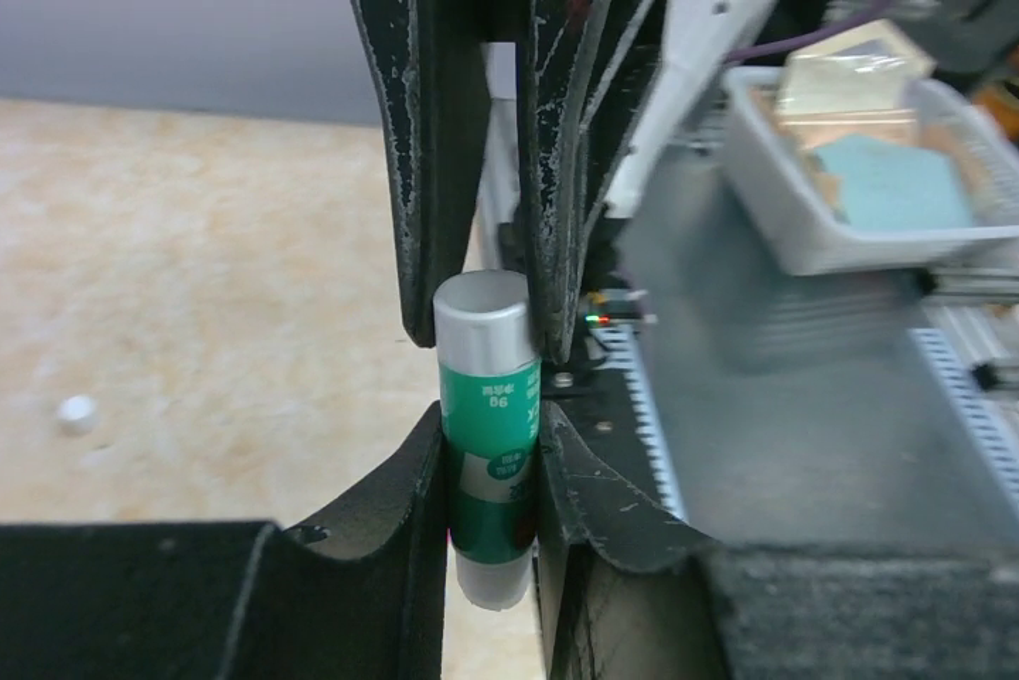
To grasp the green glue stick, the gripper must open about 0.7 inches.
The green label at pixel 491,404 sits 4.4 inches from the camera.
Taking depth into account, the green glue stick at pixel 487,354 and the green label at pixel 491,404 are 0.4 inches apart.
The distance from the camera to the green glue stick is 4.2 inches.
